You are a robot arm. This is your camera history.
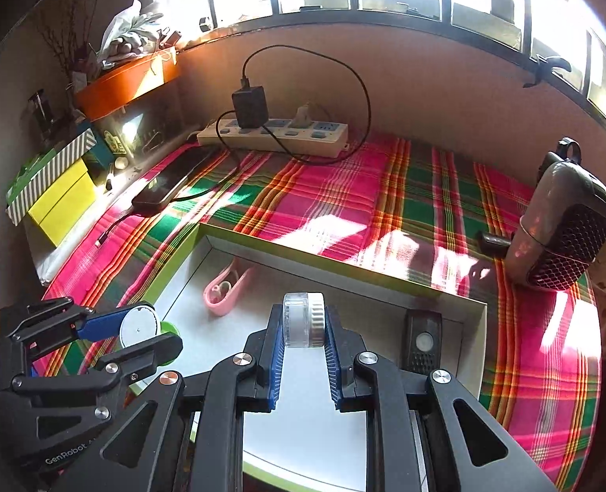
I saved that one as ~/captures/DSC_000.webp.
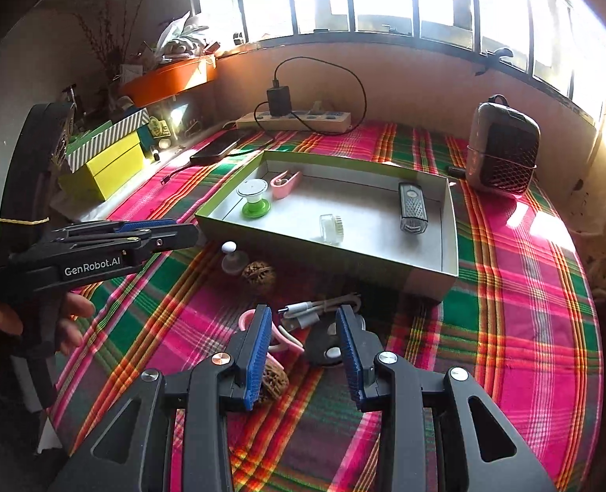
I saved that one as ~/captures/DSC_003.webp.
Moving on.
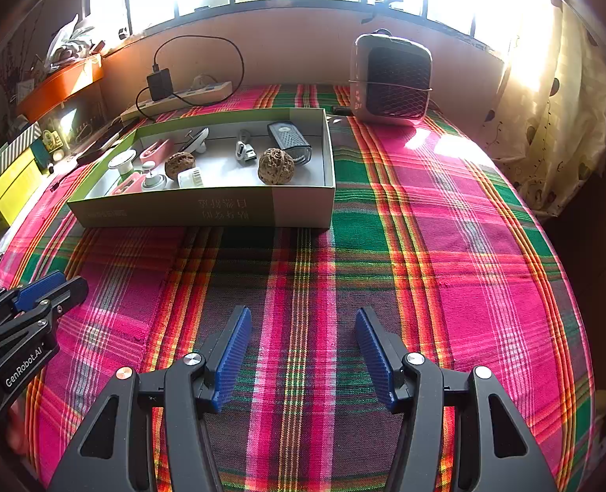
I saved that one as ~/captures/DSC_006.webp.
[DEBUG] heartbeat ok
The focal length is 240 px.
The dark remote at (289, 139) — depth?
8.0 inches.

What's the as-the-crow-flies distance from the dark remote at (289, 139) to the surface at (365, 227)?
4.2 inches.

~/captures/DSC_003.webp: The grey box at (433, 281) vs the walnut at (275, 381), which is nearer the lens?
The walnut.

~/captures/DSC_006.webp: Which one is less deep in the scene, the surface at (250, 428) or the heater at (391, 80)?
The surface at (250, 428).

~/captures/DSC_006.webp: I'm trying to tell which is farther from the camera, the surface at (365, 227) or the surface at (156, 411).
The surface at (365, 227).

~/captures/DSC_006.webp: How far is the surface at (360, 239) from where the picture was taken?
6.4 inches.

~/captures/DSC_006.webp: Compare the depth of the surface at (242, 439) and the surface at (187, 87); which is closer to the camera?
The surface at (242, 439).

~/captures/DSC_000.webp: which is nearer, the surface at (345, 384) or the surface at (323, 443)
The surface at (345, 384).

